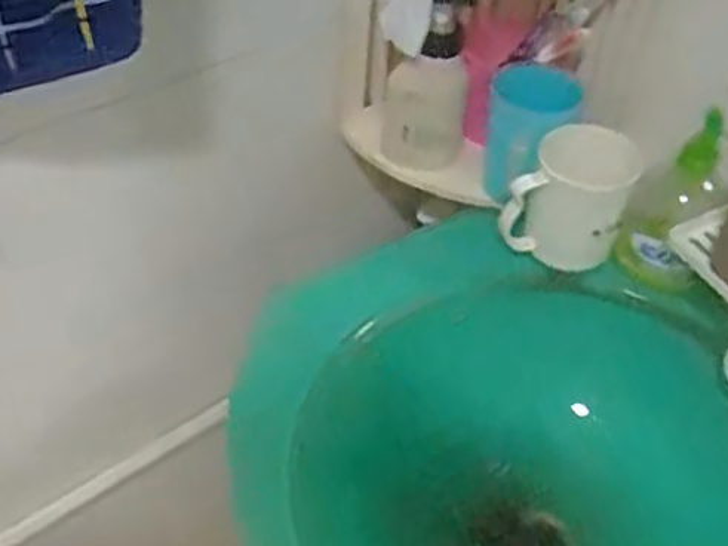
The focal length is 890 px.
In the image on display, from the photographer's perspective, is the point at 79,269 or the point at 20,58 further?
the point at 79,269

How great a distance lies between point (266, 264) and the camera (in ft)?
3.097

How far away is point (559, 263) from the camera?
2.599 feet

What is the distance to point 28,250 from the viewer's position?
75.2 centimetres

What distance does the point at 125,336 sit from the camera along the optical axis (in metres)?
0.912

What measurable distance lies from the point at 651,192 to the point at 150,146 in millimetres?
427

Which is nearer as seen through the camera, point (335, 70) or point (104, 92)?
point (104, 92)

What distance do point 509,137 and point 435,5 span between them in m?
0.137

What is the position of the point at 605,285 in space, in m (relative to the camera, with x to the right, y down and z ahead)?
(0.214, 0.011, 0.793)

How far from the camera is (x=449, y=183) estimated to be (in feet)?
3.023

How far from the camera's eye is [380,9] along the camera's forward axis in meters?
0.803

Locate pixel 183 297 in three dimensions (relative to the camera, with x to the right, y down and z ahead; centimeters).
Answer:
(-18.7, 2.5, 92.7)

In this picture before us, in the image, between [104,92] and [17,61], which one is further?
[104,92]

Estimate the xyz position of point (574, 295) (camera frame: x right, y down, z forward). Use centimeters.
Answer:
(18.8, 2.0, 79.6)

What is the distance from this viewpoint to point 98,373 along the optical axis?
911 millimetres

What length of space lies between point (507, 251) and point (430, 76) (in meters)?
0.174

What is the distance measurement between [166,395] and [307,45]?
418 mm

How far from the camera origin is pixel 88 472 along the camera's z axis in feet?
3.220

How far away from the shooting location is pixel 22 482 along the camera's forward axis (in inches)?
35.98

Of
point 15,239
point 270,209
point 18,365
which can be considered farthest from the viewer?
point 270,209

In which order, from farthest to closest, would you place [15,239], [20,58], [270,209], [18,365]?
[270,209], [18,365], [15,239], [20,58]

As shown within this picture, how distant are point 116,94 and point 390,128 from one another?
259 millimetres

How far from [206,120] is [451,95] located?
0.226m
